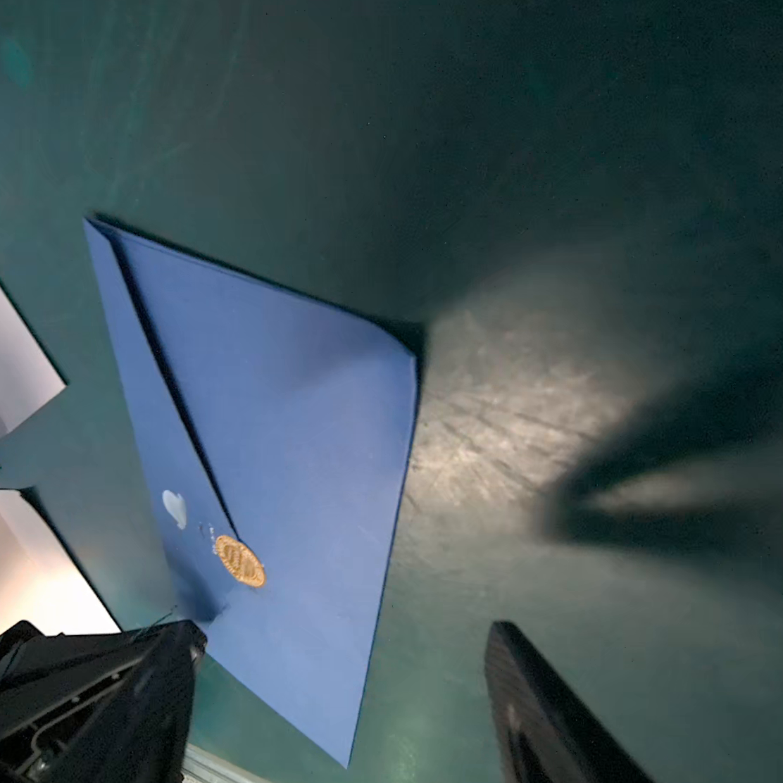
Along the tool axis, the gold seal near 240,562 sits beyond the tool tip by 3.0 inches.
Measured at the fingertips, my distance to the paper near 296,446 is 2.2 inches.
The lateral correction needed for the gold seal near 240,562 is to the left.
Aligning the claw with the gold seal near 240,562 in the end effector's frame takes 1.5 inches left and 2.1 inches down.
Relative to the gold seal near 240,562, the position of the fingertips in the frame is lower.
